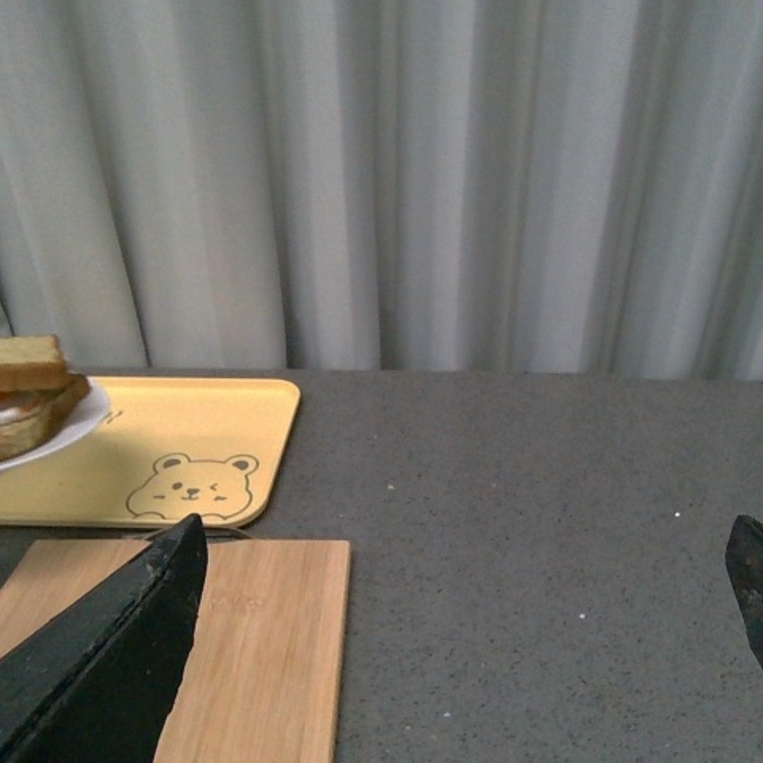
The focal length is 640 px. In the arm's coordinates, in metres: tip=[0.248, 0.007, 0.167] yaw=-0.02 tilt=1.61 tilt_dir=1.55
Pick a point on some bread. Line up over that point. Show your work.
Bread: pixel (13, 364)
Going straight down, the gripper lands: below the image
Gap right in the image ≈ -0.276 m
Gap up in the image ≈ 0.306 m
Image right, in the arm's axes = (cos(yaw), sin(yaw)) = (cos(-0.02), sin(-0.02)) = (1.000, -0.020)
Image up, in the arm's axes = (-sin(yaw), cos(yaw)) = (0.020, 1.000)
Move = gap right × image right + gap up × image up = -0.276 × (1.000, -0.020) + 0.306 × (0.020, 1.000) = (-0.270, 0.312) m
New position = tip + move = (0.248, 0.007) + (-0.270, 0.312) = (-0.022, 0.319) m
Distance to move = √((-0.270)² + 0.312²) = 0.413 m
Lined up before moving (within 0.02 m)? 0.413 ≥ 0.02, so no
